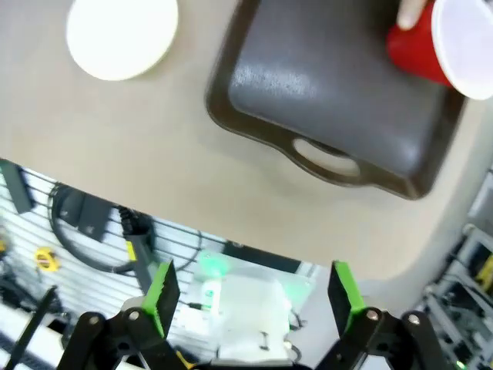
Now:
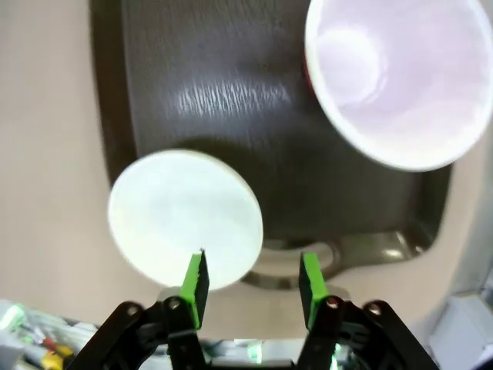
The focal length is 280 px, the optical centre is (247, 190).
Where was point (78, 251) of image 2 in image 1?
[123, 95]
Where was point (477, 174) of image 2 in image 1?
[463, 163]
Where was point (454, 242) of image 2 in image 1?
[435, 210]
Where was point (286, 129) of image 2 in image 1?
[364, 62]
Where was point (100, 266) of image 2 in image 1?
[139, 117]
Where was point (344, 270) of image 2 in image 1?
[369, 182]
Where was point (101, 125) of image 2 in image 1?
out of view
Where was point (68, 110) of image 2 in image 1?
out of view
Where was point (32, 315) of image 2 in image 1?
out of view
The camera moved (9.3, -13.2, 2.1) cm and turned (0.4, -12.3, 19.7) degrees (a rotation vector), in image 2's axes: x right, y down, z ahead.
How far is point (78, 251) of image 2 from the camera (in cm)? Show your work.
In image 1: (123, 95)
Lens distortion: too large to triangulate
Depth: about 27.9 cm
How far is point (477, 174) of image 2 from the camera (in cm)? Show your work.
In image 1: (463, 163)
Lens distortion: too large to triangulate
Depth: about 21.9 cm
